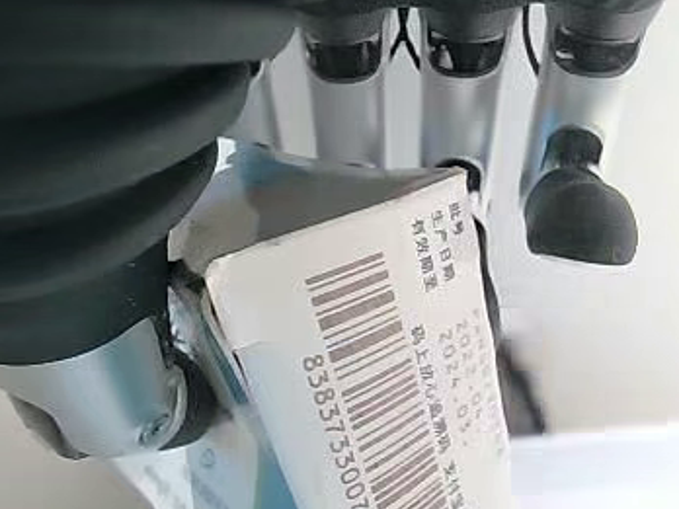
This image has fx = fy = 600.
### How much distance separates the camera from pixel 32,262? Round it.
Close to 6 centimetres.

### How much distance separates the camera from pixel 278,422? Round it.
Close to 8 centimetres.

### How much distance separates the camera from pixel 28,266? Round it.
Close to 6 centimetres.

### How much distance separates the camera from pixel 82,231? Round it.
Close to 6 centimetres.

